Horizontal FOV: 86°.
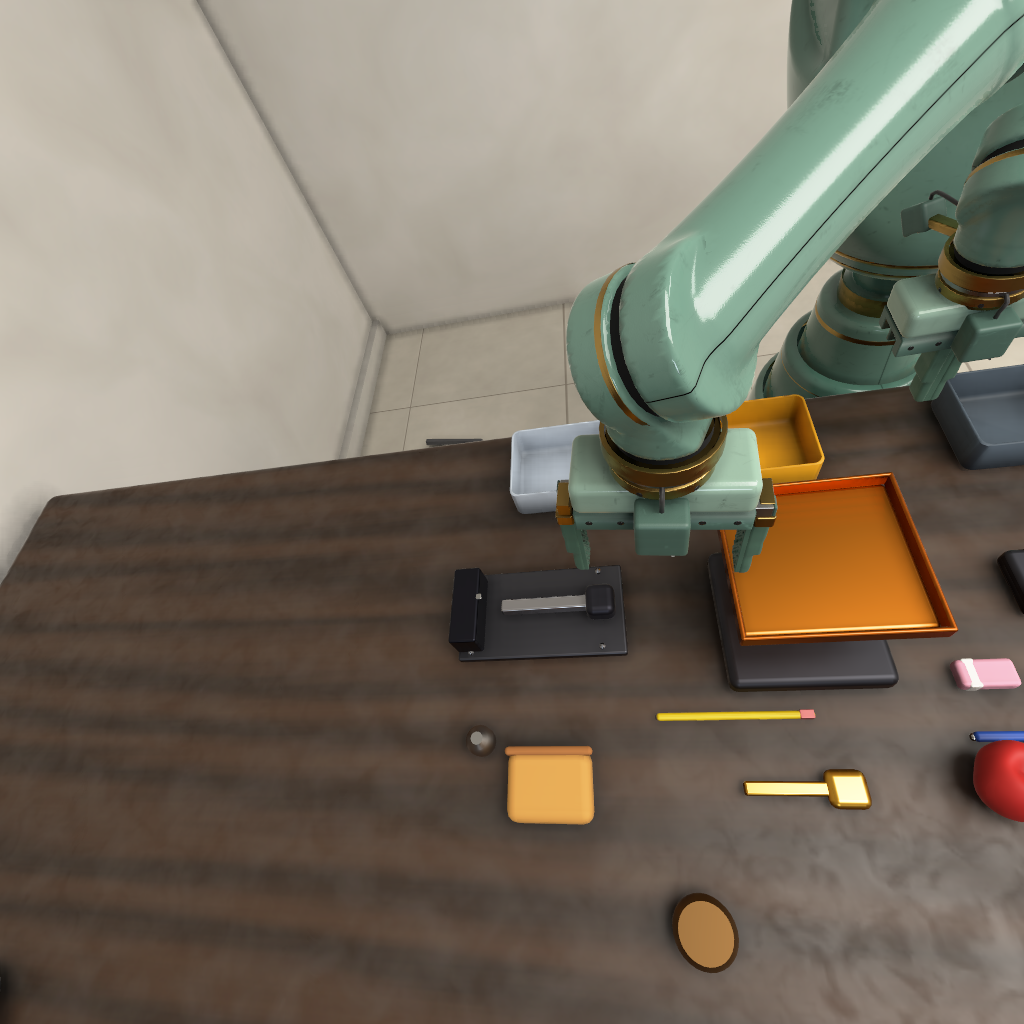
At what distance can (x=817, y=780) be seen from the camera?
0.463 m

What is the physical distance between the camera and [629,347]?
22.7 cm

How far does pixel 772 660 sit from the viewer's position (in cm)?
49.7

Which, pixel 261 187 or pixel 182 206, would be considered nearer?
pixel 182 206

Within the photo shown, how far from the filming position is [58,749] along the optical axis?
2.135 feet

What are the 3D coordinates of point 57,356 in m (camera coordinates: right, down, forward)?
(-0.819, -0.280, 0.978)

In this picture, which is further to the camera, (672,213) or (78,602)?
(672,213)

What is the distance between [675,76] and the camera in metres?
1.536

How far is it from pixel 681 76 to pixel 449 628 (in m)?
1.753

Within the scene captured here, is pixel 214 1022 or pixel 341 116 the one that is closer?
pixel 214 1022

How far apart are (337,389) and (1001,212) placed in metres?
1.863

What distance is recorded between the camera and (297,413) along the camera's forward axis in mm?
1691

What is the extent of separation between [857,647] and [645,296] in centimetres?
42.4

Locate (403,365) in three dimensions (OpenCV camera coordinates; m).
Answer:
(-0.443, -0.598, 2.216)

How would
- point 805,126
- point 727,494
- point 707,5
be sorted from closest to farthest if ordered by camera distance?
point 805,126 → point 727,494 → point 707,5

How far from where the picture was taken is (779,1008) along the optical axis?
1.302ft

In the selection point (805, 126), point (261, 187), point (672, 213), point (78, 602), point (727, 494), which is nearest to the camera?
point (805, 126)

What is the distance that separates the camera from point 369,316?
2268 millimetres

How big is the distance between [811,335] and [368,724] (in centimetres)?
92.2

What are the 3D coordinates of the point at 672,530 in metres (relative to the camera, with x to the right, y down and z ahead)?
(0.092, 0.011, 0.312)

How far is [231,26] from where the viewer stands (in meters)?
1.469

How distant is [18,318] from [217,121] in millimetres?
903

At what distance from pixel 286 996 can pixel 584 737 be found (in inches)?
13.30
